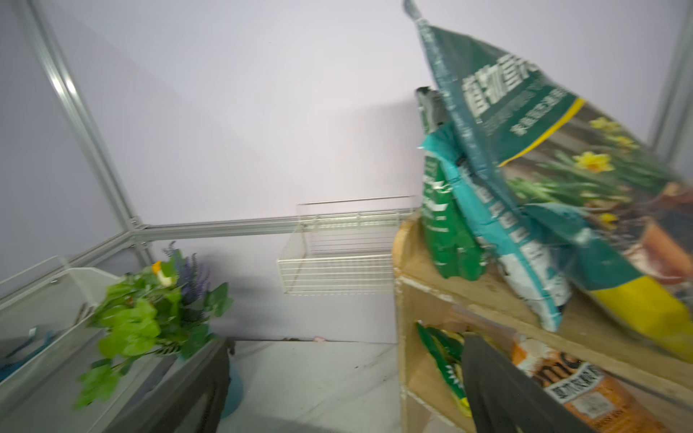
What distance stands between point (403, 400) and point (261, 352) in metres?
0.493

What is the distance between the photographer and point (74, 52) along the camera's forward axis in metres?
0.532

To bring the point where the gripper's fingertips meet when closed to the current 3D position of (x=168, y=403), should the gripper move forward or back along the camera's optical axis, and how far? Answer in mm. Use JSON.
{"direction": "back", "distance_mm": 31}

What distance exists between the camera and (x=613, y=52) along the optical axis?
1.341 feet

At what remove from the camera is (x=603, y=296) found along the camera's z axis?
170 mm

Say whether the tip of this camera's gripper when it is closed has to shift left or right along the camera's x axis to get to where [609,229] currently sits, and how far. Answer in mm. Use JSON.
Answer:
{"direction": "right", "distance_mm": 177}

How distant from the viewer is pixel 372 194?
559 millimetres

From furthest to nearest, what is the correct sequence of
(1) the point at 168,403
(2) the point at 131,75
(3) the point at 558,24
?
(2) the point at 131,75 → (3) the point at 558,24 → (1) the point at 168,403

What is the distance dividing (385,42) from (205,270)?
70.7 centimetres

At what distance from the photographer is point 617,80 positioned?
42.1cm

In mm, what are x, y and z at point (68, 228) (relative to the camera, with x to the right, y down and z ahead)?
(-619, 38, 548)

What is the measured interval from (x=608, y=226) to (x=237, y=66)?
0.589m

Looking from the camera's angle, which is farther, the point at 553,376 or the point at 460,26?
the point at 460,26

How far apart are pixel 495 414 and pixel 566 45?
573mm

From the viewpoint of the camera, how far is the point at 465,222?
0.250 m

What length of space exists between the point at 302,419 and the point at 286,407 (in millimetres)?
54

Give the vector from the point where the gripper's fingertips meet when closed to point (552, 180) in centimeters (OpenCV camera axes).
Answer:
(16.7, -7.3, 9.8)

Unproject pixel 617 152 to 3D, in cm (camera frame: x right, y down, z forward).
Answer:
(22.6, -4.5, 19.9)

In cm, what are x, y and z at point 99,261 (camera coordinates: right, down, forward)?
(-59.0, 11.5, 58.9)

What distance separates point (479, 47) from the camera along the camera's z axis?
22.7cm

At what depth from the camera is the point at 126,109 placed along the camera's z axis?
56.4cm

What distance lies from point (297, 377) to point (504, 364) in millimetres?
716

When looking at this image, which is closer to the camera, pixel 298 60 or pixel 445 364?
pixel 445 364

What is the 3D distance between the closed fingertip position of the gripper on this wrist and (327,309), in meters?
0.639

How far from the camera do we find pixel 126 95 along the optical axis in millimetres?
551

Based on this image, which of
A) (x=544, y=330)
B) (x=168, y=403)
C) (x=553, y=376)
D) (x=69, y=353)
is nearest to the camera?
(x=168, y=403)
